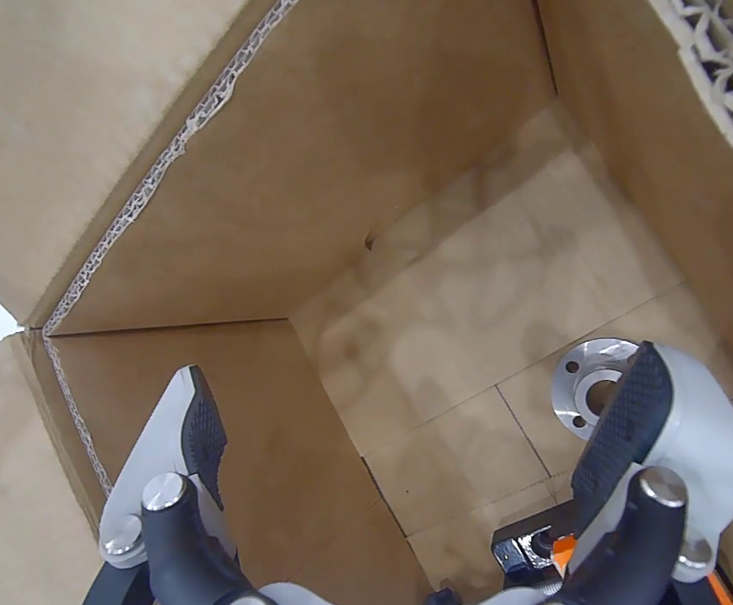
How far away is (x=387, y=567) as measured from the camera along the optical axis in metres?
0.257

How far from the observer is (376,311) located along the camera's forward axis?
281mm

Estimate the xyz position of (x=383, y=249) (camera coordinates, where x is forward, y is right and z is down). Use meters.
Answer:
(0.275, 0.011, -0.031)

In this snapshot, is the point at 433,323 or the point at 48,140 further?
the point at 433,323

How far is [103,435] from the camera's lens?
18.6 cm

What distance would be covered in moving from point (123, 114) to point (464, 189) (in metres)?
0.173

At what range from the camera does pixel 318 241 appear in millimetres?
235

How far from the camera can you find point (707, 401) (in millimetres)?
74

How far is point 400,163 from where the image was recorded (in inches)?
8.07

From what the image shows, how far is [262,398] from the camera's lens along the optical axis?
0.260 meters

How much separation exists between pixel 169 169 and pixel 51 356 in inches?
4.28

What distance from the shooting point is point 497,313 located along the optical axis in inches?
9.50

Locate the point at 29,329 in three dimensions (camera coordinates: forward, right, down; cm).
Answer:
(18.8, -14.3, 1.3)

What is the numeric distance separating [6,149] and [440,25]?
15.2 centimetres

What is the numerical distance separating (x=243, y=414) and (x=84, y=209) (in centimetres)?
13.6

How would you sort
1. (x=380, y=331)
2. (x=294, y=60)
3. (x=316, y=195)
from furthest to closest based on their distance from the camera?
(x=380, y=331), (x=316, y=195), (x=294, y=60)

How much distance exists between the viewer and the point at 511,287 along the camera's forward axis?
0.237m

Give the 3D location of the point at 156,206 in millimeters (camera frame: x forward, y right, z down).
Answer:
(154, -73, -32)

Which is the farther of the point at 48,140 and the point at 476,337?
the point at 476,337

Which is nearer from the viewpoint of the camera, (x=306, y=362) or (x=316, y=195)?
(x=316, y=195)

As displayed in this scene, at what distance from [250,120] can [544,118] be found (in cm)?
16.3

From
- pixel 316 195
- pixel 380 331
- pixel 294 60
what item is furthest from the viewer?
pixel 380 331

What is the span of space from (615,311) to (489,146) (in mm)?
113
